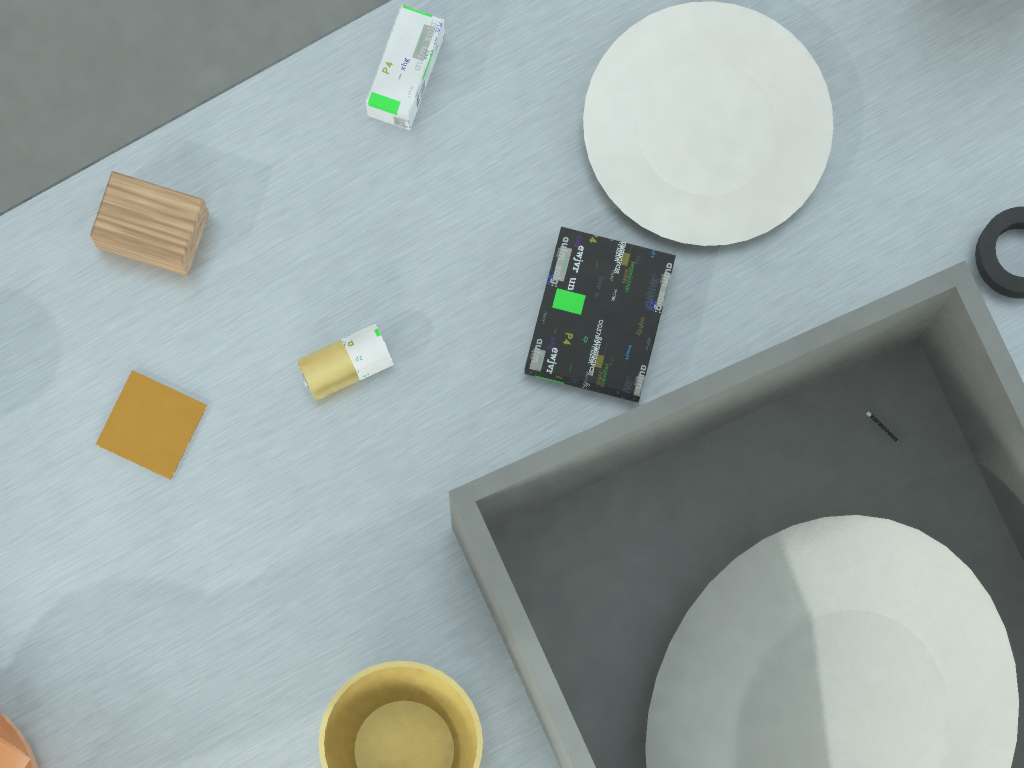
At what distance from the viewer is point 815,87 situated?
2034 millimetres

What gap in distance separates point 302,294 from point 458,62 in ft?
0.540

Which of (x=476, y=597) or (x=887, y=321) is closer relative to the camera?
(x=887, y=321)

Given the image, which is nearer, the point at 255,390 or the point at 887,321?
the point at 887,321

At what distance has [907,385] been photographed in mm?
2019

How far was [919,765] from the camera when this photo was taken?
1874 millimetres

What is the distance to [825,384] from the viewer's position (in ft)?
6.624

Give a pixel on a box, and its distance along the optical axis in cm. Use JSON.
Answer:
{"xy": [599, 314], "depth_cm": 200.2}

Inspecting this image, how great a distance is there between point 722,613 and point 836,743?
104 millimetres

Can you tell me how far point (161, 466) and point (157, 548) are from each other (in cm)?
4.7

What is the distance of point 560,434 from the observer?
2.016 metres

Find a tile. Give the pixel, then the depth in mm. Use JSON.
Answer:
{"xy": [151, 424], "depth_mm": 2012}

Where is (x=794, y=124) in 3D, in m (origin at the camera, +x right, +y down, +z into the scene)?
(0.164, -0.150, 2.035)

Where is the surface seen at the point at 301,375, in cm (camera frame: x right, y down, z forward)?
(-12.0, -0.5, 200.4)

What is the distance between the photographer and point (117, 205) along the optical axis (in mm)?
1994

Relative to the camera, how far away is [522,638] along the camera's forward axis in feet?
5.998

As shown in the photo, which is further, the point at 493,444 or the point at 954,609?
the point at 493,444

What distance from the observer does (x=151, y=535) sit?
6.581ft

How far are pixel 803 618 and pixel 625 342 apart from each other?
190mm
